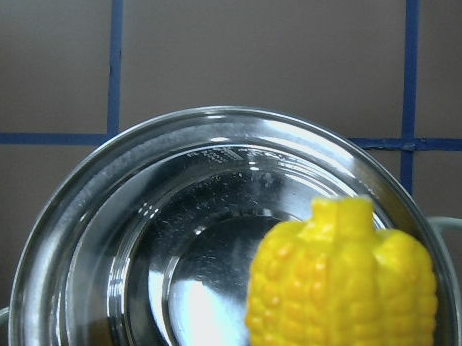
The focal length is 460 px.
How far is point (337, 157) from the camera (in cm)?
25.0
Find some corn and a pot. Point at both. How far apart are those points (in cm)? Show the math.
Corn: pixel (343, 303), depth: about 11.2 cm
Pot: pixel (125, 311), depth: about 32.3 cm
Offset across the image: about 13.9 cm
Depth offset = 32.3 - 11.2 = 21.1 cm
Total distance = sqrt(offset across the image^2 + depth offset^2) = sqrt(13.9^2 + 21.1^2) = 25.3 cm
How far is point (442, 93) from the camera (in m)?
0.370
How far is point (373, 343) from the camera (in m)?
0.113
